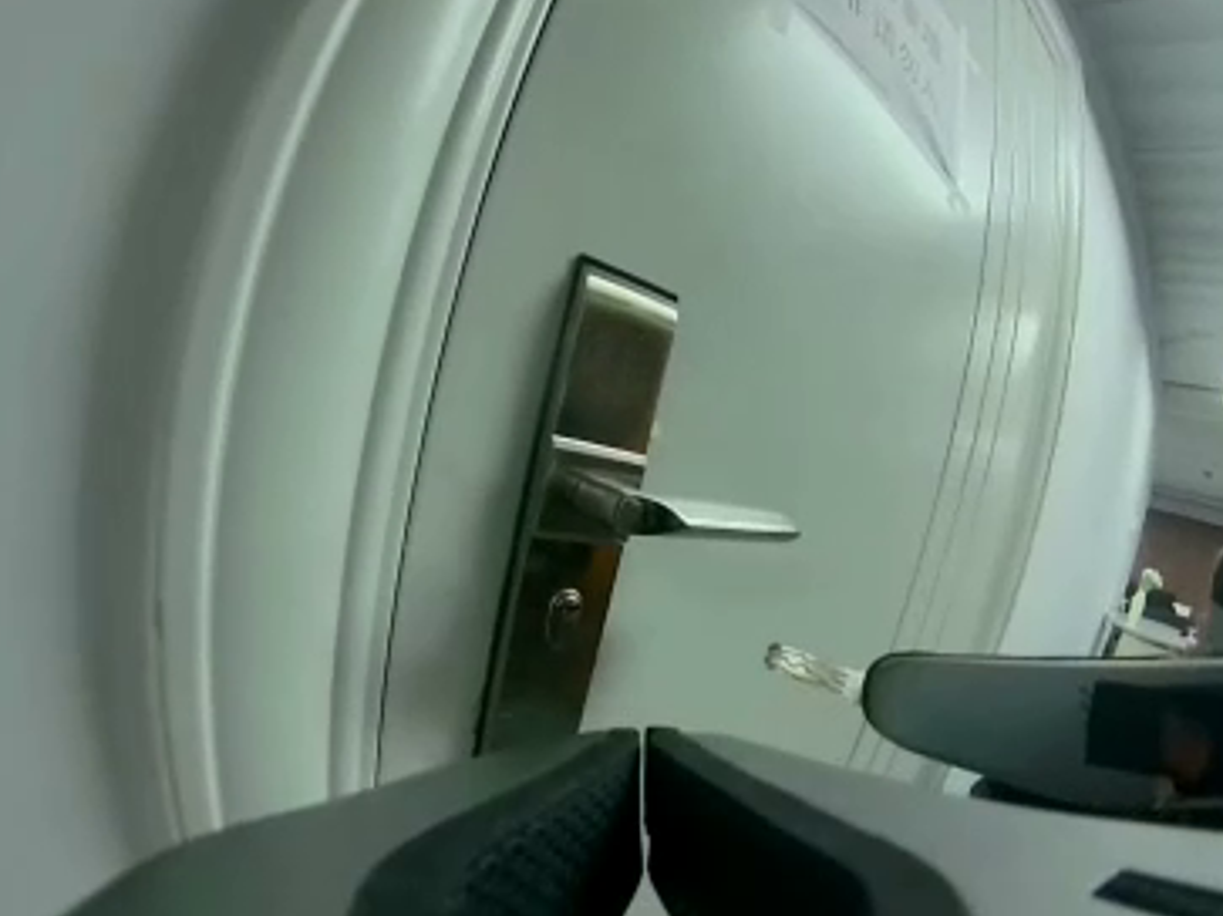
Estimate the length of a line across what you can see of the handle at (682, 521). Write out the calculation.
Physical span ≈ 12.1 cm
Edge pixels: (567, 496), (771, 541)
Span in pixels = sqrt((771 - 567)^2 + (541 - 496)^2) = 209 px
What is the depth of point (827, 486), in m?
0.426
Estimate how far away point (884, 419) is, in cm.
45.7
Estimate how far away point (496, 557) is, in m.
0.275
